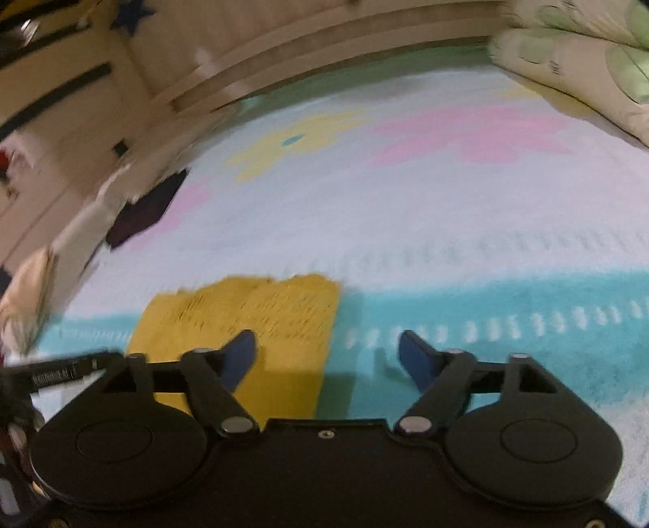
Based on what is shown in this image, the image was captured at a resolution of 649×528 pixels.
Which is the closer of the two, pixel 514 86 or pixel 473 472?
pixel 473 472

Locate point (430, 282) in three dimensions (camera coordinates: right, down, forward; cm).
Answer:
(7.9, 1.1, 23.1)

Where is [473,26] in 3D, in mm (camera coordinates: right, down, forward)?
(491, -829, 701)

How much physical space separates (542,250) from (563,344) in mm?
87

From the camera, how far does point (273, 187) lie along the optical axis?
0.458m

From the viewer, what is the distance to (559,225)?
21.3 centimetres

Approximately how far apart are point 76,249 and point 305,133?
2.106ft

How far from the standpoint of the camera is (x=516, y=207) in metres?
0.247

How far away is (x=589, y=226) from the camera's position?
0.196 m

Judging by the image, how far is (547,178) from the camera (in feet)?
0.842

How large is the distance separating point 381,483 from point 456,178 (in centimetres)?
32.9

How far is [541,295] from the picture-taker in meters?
0.180

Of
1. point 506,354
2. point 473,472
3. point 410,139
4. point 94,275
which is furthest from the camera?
point 94,275

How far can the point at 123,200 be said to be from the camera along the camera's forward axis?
2.376 feet

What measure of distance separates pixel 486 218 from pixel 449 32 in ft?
3.100

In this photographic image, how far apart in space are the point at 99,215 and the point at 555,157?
98.7 centimetres

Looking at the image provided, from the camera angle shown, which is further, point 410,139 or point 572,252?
point 410,139

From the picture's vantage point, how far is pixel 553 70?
0.351m

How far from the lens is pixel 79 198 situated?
0.804 m

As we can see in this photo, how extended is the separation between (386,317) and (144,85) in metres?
1.515

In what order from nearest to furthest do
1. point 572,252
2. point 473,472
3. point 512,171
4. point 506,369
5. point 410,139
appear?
point 473,472 < point 506,369 < point 572,252 < point 512,171 < point 410,139

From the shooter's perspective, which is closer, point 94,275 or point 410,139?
point 410,139

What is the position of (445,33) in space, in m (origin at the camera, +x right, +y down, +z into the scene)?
(0.396, -0.807, 0.751)
